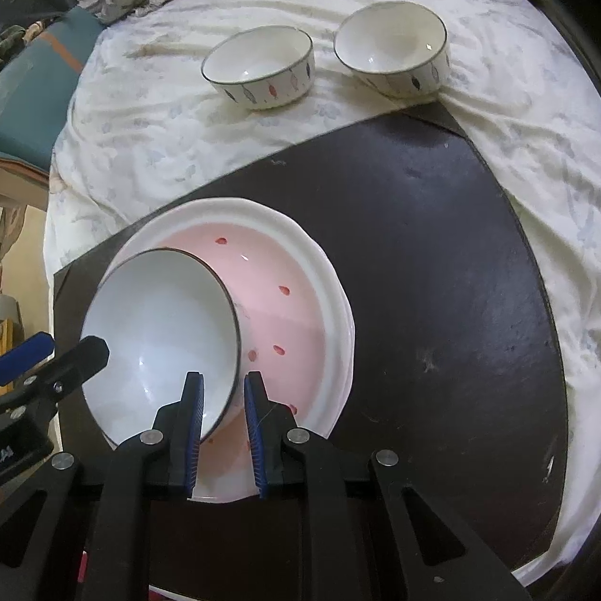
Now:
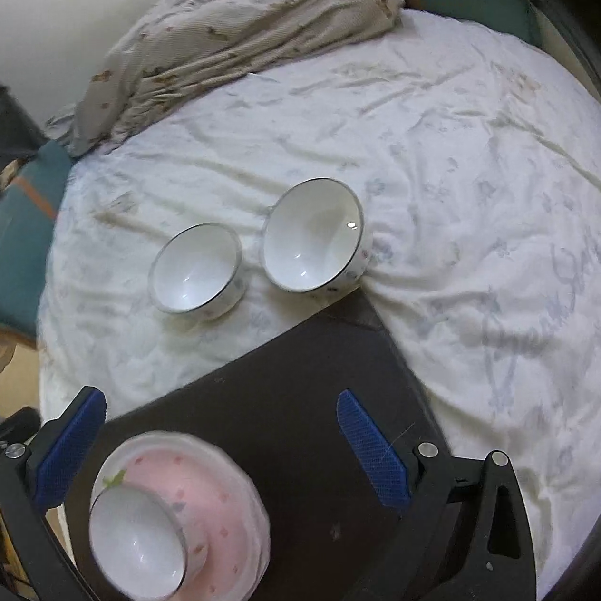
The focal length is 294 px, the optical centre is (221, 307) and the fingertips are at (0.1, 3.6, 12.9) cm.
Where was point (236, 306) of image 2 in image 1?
[300, 99]
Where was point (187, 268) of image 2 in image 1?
[245, 65]
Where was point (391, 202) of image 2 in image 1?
[463, 49]
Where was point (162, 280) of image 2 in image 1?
[217, 68]
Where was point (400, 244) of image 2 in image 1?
[476, 78]
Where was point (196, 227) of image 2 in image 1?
[258, 29]
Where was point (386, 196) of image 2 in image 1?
[458, 44]
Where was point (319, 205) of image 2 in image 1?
[394, 28]
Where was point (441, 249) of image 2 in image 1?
[517, 93]
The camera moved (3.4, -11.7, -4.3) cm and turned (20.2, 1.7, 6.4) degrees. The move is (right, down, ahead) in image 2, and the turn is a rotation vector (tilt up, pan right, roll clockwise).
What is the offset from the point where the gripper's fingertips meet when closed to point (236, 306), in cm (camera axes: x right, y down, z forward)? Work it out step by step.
Match in image 1: (300, 99)
Lens distortion: too large to triangulate
Depth by eye ~ 32.7 cm
Right of the camera = (x - centre x) * depth / focal length = (236 - 221) * 32.7 / 294 = 1.7 cm
Down from the camera = (y - centre y) * depth / focal length = (306 - 307) * 32.7 / 294 = -0.1 cm
From the fingertips = (right, down, depth) - fingertips = (1.7, -0.1, 32.7) - (0.1, 3.6, 12.9) = (1.6, -3.7, 19.8) cm
Between the fingers? no
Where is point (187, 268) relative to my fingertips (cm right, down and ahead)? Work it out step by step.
Match in image 1: (245, 65)
Lens distortion: too large to triangulate
Depth by eye ~ 36.7 cm
Right of the camera = (x - centre x) * depth / focal length = (187 - 221) * 36.7 / 294 = -4.2 cm
Down from the camera = (y - centre y) * depth / focal length = (268 - 307) * 36.7 / 294 = -4.9 cm
From the fingertips = (right, down, depth) - fingertips = (-4.2, -4.9, 36.7) - (0.1, 3.6, 12.9) = (-4.3, -8.5, 23.8) cm
Between the fingers? no
